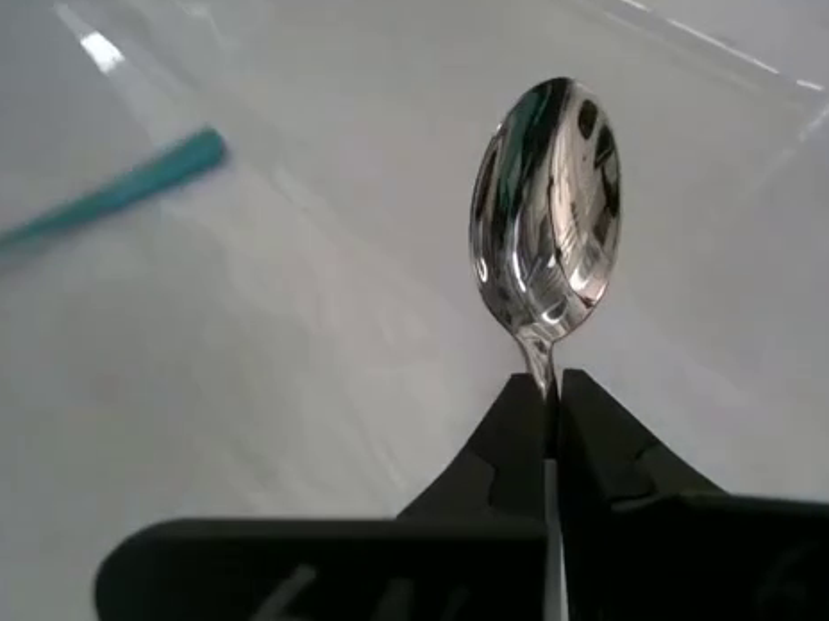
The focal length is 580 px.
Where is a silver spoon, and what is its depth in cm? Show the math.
Position in the image: (545, 198)
Edges: (472, 257), (613, 257)
Apparent size = 613 − 472 = 141 px
True size ≈ 2.8 cm
Distance from the camera = focal length × true size / apparent size = 580 × 2.8 / 141 = 11.5 cm
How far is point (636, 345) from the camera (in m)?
0.178
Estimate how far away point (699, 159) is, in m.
0.211
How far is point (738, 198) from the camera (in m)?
0.201
